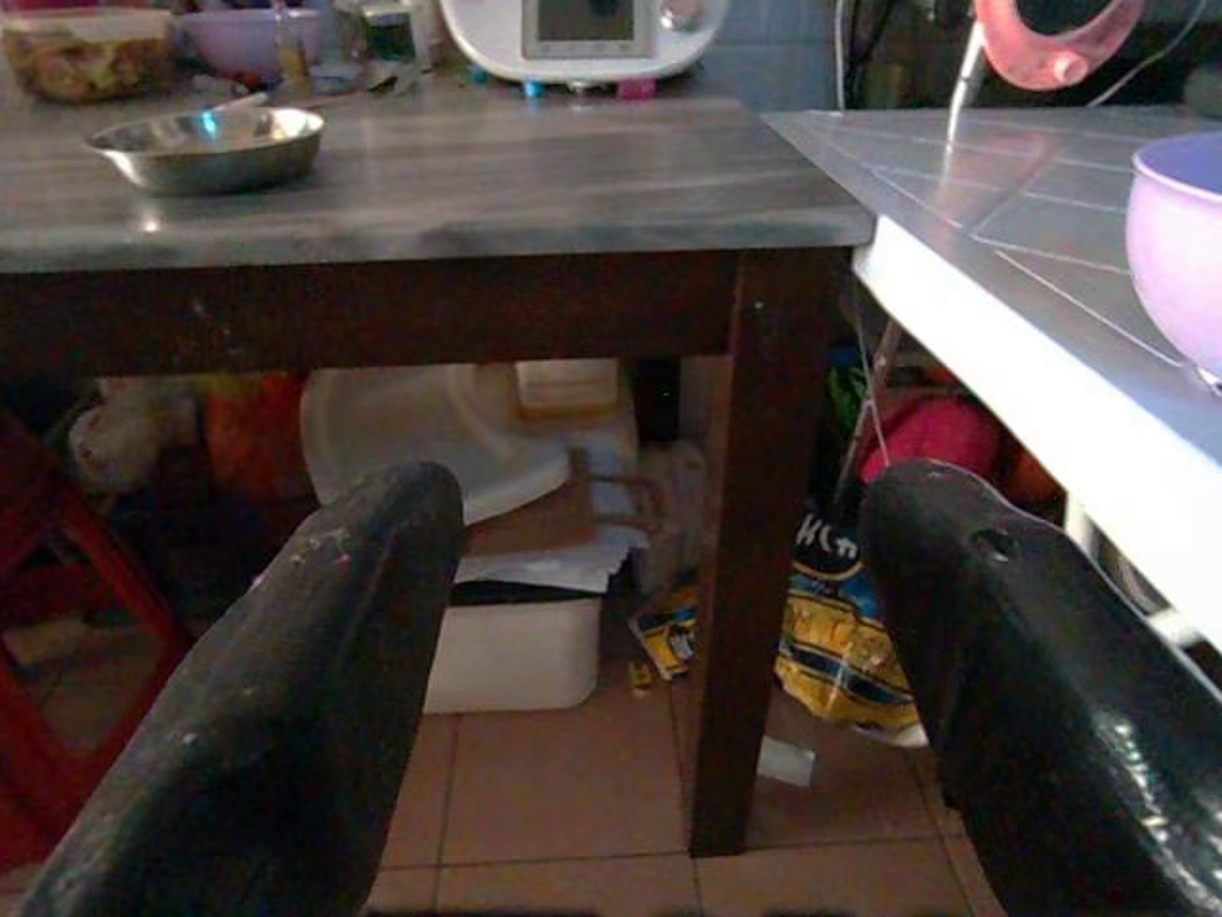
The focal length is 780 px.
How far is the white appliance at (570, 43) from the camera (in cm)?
70.3
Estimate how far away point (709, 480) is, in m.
0.562
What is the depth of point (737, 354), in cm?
46.2
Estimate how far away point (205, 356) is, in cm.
45.0
